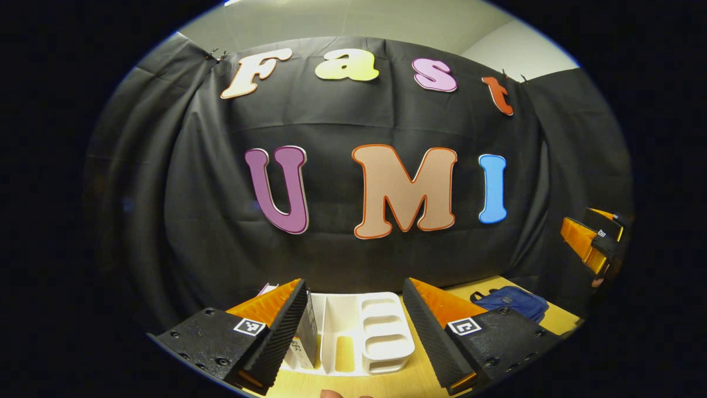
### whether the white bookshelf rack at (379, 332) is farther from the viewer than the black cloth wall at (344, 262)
no

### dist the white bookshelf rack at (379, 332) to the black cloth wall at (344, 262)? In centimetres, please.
Just about 31.2 cm.

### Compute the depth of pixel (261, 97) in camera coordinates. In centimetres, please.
About 50.2 cm.

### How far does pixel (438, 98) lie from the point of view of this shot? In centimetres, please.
Close to 52.4 cm.

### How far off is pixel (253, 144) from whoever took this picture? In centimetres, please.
The camera is 51.4 cm from pixel (253, 144).

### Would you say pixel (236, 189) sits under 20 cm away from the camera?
no

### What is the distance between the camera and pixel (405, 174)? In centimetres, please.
Estimated at 52.0 cm.

